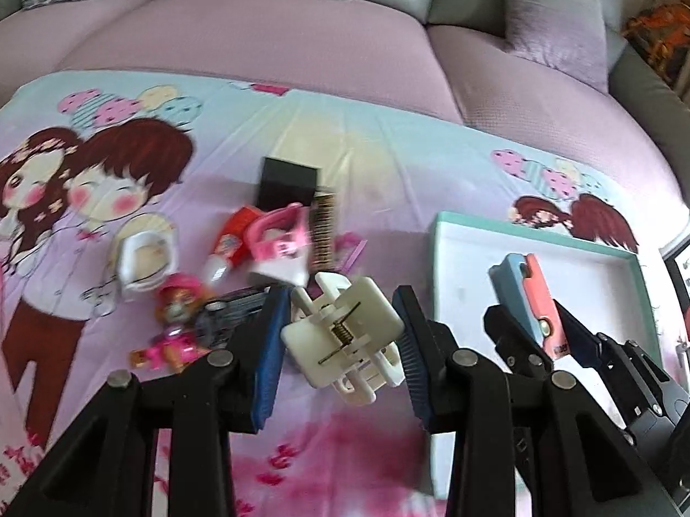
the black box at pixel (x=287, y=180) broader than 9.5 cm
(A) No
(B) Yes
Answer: A
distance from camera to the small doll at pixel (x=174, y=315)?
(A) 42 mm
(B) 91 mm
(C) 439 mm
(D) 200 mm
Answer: D
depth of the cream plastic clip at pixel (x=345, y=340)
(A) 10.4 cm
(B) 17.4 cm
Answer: A
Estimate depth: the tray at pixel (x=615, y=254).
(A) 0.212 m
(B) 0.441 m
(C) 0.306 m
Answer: C
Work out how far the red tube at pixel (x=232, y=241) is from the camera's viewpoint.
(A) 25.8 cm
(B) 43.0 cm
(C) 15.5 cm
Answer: A
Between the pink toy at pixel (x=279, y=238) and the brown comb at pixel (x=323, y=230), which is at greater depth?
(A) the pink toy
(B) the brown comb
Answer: B
